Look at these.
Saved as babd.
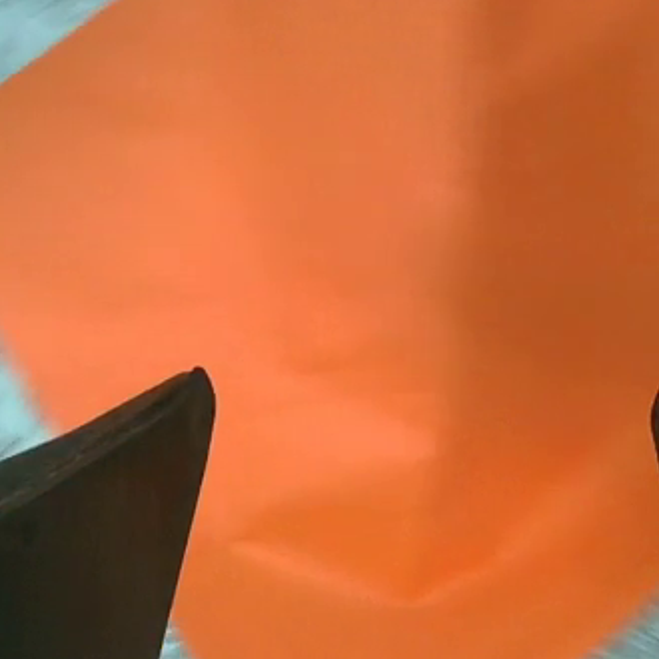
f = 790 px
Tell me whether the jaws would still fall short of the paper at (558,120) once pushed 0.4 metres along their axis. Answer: No.
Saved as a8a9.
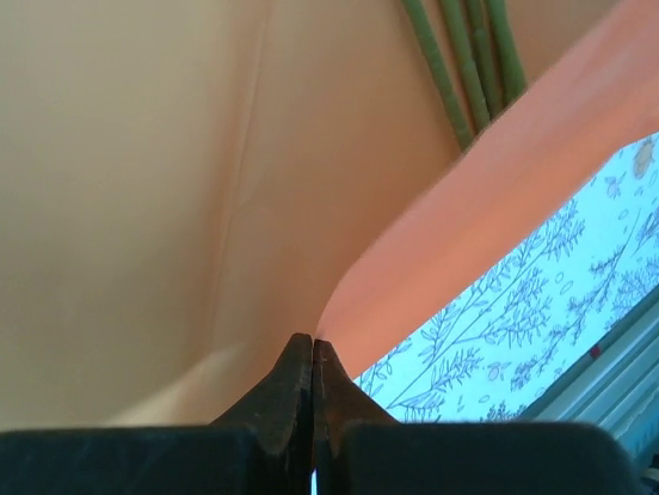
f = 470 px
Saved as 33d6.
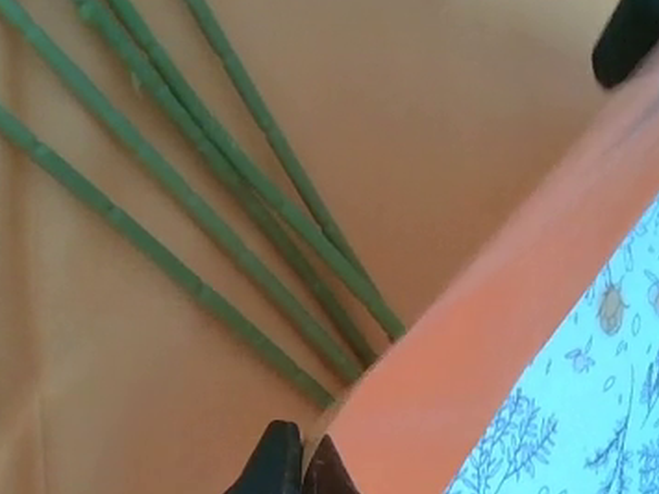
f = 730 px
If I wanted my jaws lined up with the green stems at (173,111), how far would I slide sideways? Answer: Left: 0.034 metres.
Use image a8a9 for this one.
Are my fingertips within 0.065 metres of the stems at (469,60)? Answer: No.
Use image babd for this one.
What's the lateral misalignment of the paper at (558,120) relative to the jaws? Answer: Right: 0.048 metres.
